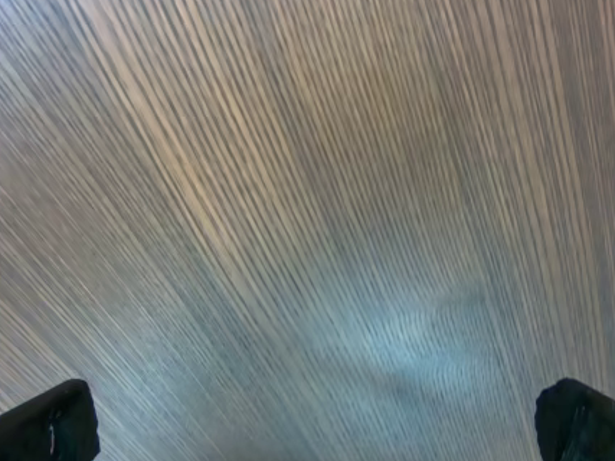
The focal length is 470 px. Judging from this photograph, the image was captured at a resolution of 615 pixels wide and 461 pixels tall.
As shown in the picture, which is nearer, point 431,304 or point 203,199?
point 203,199

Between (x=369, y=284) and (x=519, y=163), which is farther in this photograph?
(x=369, y=284)

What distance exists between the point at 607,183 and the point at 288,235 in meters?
0.122

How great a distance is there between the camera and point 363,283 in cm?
19.2

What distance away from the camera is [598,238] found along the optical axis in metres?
0.183

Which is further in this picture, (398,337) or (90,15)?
(398,337)

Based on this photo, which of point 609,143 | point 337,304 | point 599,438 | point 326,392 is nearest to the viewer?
point 599,438

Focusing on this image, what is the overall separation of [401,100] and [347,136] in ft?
0.070

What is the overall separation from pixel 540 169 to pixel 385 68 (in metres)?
0.070

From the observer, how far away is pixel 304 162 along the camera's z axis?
16.6cm

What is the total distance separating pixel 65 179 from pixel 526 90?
16.3cm

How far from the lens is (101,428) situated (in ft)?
0.759

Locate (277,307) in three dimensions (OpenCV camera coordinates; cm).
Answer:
(-1.3, 3.2, 19.7)

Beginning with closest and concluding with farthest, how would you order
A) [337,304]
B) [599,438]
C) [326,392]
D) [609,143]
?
[599,438] < [609,143] < [337,304] < [326,392]

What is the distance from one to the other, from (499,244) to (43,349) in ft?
0.649

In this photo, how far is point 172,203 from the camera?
17.4 centimetres

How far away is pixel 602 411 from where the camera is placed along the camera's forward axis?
76mm

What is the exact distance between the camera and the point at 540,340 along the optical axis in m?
0.208

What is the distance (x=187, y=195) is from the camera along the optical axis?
0.172 metres

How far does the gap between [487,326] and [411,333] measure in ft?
0.112

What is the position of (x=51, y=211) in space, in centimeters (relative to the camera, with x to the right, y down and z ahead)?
(-9.4, -0.7, 17.4)

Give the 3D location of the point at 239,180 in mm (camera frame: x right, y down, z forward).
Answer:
(-24, -18, 170)

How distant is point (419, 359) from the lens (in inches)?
8.38
